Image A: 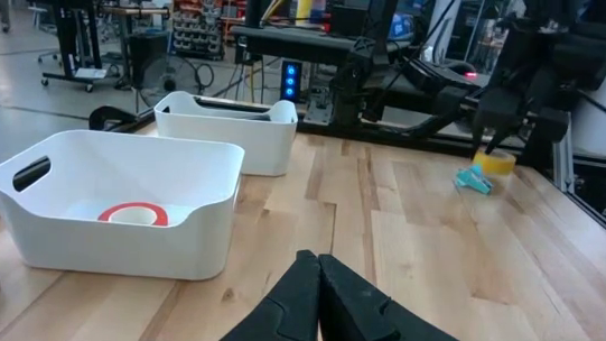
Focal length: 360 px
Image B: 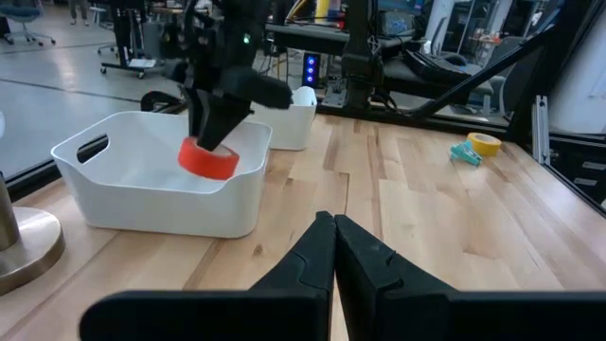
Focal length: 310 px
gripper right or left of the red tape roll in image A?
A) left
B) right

B

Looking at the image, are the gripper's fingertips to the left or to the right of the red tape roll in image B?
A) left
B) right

B

